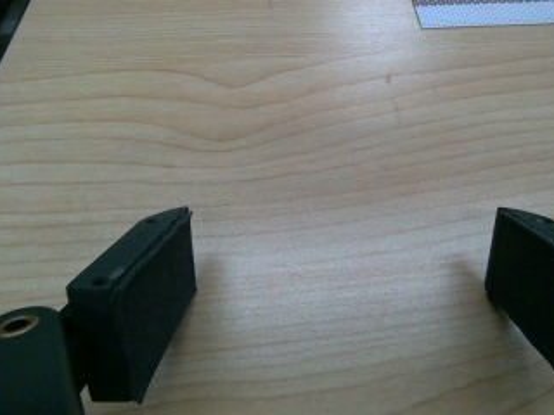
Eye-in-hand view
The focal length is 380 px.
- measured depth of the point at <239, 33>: 15.7 centimetres
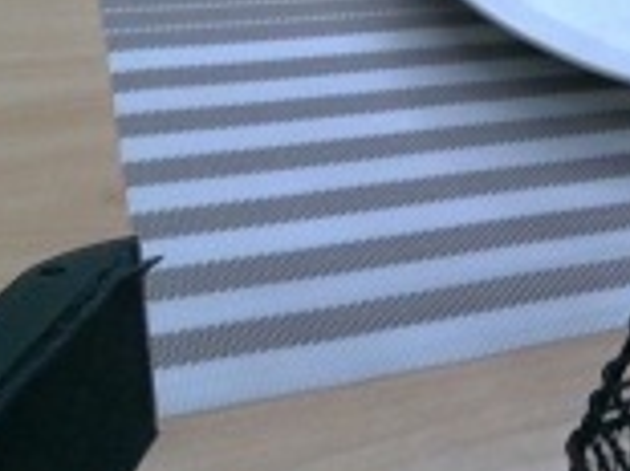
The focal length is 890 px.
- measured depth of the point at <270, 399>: 23.7 centimetres
